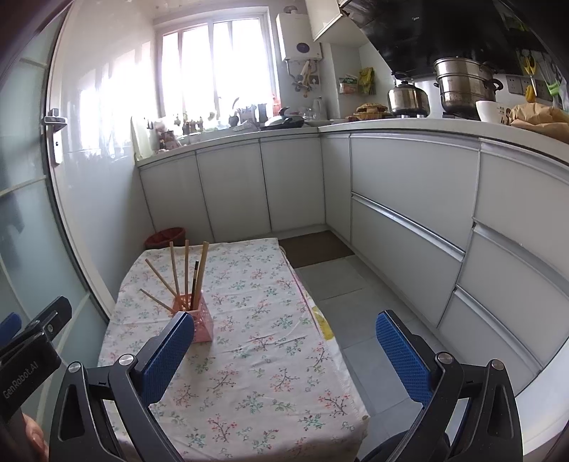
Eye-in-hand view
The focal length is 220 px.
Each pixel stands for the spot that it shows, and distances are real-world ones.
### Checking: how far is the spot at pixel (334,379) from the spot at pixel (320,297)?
The spot at pixel (334,379) and the spot at pixel (320,297) are 0.677 m apart.

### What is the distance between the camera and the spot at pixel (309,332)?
Seen from the camera, the spot at pixel (309,332) lies at a depth of 0.455 m.

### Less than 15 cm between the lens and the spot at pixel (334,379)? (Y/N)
N

